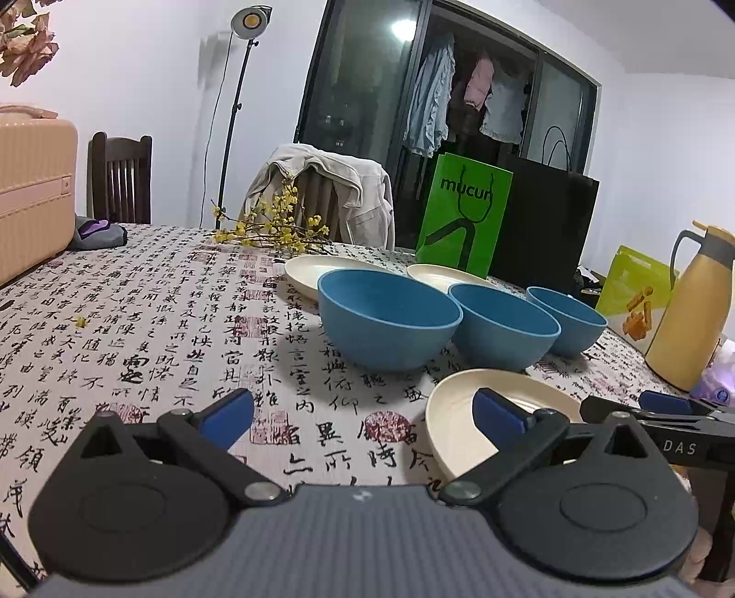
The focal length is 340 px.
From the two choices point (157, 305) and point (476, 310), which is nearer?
point (157, 305)

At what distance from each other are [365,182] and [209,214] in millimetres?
985

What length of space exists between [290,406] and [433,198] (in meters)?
0.631

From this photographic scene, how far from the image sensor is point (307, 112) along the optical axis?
1.921 m

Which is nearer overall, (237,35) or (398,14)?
(237,35)

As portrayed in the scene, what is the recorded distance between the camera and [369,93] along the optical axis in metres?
1.995

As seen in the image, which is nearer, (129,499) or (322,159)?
(129,499)

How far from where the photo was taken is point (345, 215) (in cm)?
141.6

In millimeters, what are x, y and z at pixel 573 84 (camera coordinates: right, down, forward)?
(1862, -1971, 2153)

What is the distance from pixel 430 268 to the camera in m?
0.712

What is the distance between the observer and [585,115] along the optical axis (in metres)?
2.273

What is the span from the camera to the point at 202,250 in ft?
1.988

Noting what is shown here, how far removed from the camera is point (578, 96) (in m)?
2.215

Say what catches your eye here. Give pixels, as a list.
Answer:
- dark glass door (402, 29)

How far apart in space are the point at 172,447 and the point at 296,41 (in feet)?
7.412

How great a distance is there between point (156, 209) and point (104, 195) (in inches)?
25.77

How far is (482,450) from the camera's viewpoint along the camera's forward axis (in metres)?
0.264

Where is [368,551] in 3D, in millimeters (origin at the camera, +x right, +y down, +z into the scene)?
(1, 39, 45)
